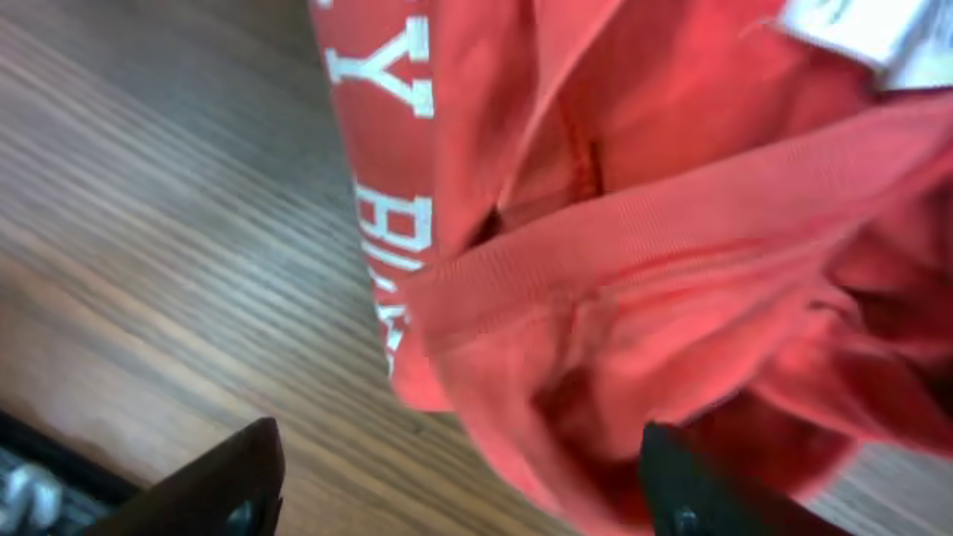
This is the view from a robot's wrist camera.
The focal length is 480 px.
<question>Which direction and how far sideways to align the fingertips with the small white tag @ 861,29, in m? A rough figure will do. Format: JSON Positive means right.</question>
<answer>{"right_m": 0.07}</answer>
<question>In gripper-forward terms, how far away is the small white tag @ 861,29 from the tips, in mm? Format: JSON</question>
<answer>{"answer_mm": 19}</answer>
